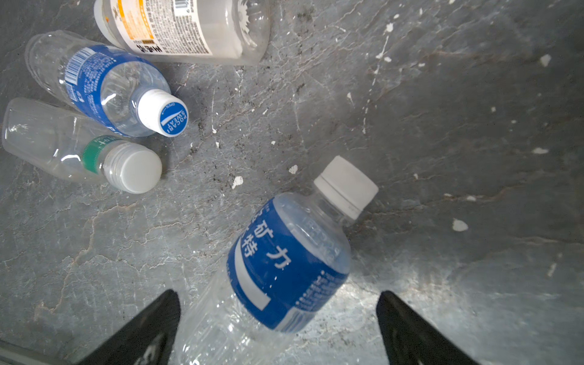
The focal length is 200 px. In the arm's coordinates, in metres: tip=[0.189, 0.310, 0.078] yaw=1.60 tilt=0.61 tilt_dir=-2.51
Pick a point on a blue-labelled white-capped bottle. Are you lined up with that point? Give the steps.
Blue-labelled white-capped bottle: at (284, 262)
Where the gripper would land if it went straight down: (281, 293)
Offset right in the image ≈ 0.001 m
Offset up in the image ≈ 0.015 m
Image right, in the arm's axes = (cos(yaw), sin(yaw)) = (cos(1.60), sin(1.60)) = (-0.029, 1.000)
Image up, in the arm's axes = (-sin(yaw), cos(yaw)) = (-1.000, -0.029)
Move = offset right × image right + offset up × image up = 0.001 × (-0.029, 1.000) + 0.015 × (-1.000, -0.029) = (-0.015, 0.001) m
Target = tip + move = (0.189, 0.310) + (-0.015, 0.001) = (0.174, 0.311) m
Distance to move = √((-0.015)² + 0.001²) = 0.015 m
Lined up (within 0.02 m)? 0.015 < 0.02, so yes
